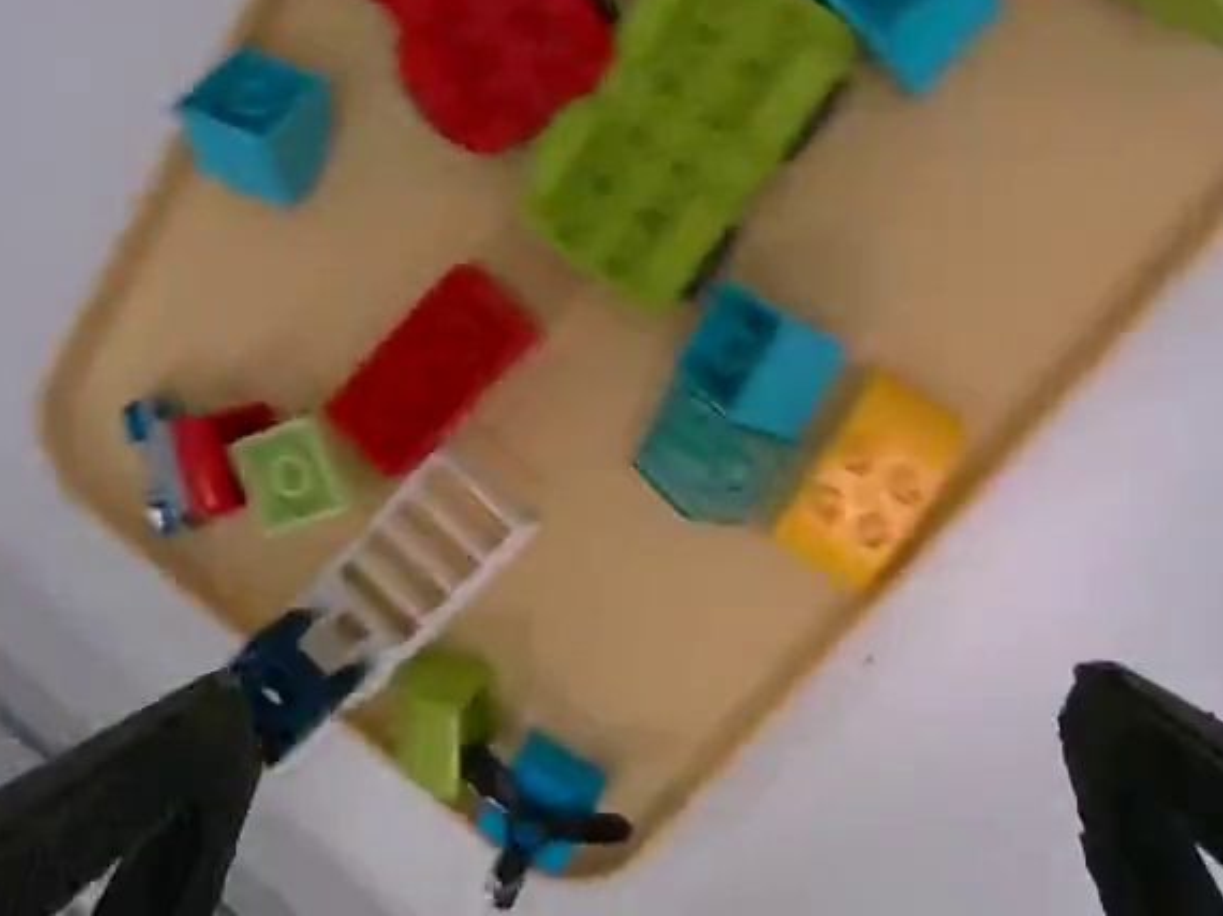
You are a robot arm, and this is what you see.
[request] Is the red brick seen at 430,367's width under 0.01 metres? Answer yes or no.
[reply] no
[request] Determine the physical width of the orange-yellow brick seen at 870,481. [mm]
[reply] 36 millimetres
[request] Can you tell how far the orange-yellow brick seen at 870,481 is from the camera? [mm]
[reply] 240 millimetres
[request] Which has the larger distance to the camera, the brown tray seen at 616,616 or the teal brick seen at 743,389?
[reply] the brown tray
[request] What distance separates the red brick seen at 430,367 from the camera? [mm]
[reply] 258 millimetres
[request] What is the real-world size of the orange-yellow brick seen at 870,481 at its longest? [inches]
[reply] 2.4 inches
